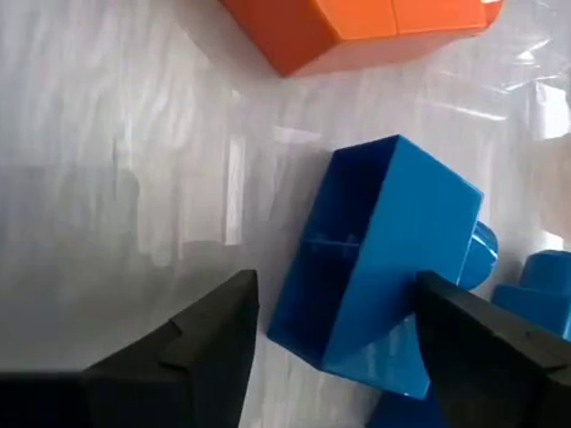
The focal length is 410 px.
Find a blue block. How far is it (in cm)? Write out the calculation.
Location: (380, 256)
Edge pixels: (342, 377), (417, 145)
Size in the image = √((417 - 342)² + (377 - 145)²) = 244 px
Physical size ≈ 6.2 cm
Distance = focal length · physical size / size in the image = 410 · 6.2 / 244 = 10.4 cm
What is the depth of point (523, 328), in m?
0.074
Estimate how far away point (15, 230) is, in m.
0.093
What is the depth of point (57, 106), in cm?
9.6
